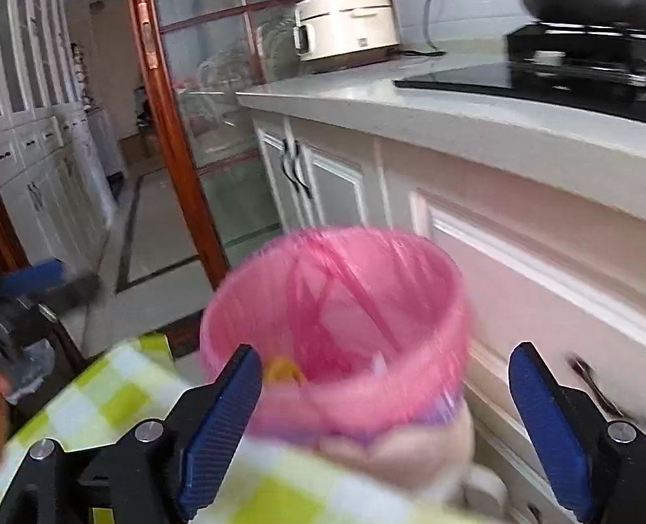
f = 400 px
The surface at column 626, row 289 sits 0.22 m from the camera.
A straight line from the surface at column 441, row 428 to the surface at column 626, row 289 would be 0.18 m long.
Looking through the camera, the surface at column 482, row 244 is about 0.38 m away.
The distance between the lens and the surface at column 266, row 445 is 0.31 m.
The distance from the camera to the surface at column 318, row 12 is 0.93 m.
Out of the surface at column 159, row 233 and the surface at column 441, row 428, closest to the camera is the surface at column 441, row 428.
A straight line from the surface at column 446, row 48 to the surface at column 159, row 233 would be 2.20 m long.
